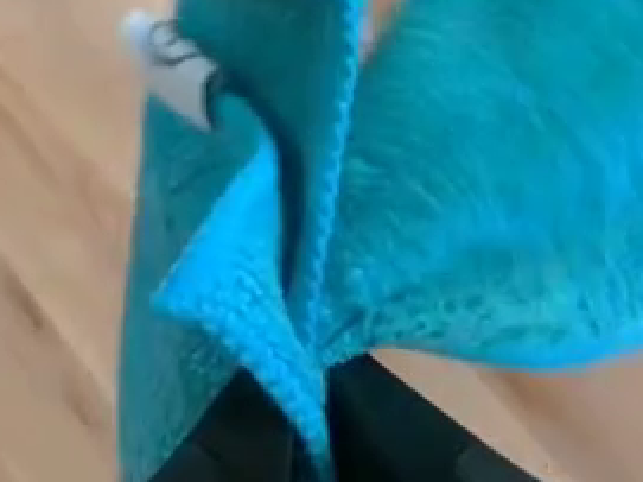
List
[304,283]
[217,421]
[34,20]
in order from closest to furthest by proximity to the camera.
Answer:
[217,421] → [304,283] → [34,20]

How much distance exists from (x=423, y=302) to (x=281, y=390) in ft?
0.10

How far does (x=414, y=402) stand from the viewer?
86mm

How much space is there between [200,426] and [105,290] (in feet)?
0.56

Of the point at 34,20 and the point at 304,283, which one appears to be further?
the point at 34,20

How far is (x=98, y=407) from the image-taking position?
0.776ft

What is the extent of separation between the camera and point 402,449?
0.07 m

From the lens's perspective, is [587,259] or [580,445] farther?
[580,445]

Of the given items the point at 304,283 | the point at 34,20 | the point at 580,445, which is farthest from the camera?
the point at 34,20

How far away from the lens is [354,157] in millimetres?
112

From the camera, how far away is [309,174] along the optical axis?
105 millimetres

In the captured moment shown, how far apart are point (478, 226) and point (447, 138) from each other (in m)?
0.01

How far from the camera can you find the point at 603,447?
0.714ft

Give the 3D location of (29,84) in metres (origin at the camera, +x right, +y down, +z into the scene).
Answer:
(-0.096, -0.052, 0.244)

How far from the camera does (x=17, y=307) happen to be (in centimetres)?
24.1

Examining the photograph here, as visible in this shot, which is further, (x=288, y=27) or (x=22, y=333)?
(x=22, y=333)

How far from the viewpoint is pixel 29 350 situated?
24.0 centimetres

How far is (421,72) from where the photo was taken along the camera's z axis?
11.8 cm

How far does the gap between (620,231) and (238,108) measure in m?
0.06

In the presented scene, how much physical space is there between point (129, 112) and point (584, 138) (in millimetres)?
158

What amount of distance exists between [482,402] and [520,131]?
123 mm

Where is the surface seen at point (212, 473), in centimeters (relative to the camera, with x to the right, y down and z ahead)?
(-1.0, 2.0, 6.7)

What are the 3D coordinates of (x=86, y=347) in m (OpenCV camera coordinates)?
(-0.075, 0.034, 0.238)
